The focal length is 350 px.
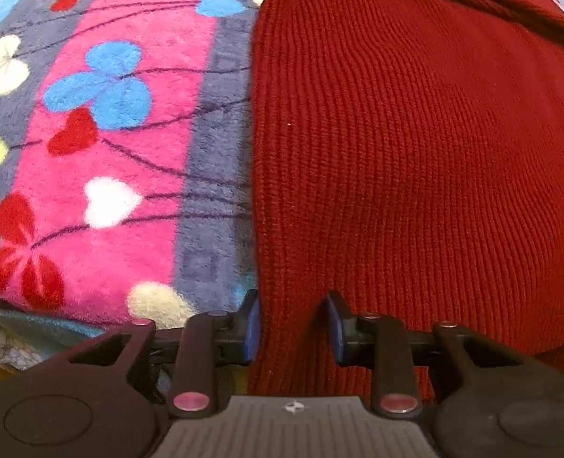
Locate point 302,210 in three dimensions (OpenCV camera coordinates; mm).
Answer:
(10, -9, 166)

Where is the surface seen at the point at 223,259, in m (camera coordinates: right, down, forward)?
(-0.028, 0.014, 0.166)

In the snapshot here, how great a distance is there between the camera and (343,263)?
0.17 metres

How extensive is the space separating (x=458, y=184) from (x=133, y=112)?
194 millimetres

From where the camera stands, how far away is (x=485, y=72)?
0.24 metres

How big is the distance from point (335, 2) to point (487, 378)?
0.27 m

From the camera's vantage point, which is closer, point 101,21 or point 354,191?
point 354,191

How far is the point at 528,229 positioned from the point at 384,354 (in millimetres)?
175

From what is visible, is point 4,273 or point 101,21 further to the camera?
point 101,21

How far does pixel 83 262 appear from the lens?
15.1 centimetres

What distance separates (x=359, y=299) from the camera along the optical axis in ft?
0.52

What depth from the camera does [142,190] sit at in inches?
6.62

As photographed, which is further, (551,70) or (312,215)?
(551,70)

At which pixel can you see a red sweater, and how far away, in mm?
[425,145], 191 mm

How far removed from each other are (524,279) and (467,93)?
0.14m

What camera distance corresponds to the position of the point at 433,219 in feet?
0.59

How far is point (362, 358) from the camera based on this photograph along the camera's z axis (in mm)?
99

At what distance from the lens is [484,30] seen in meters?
0.27

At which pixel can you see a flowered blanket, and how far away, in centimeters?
(109, 98), 17.9 centimeters
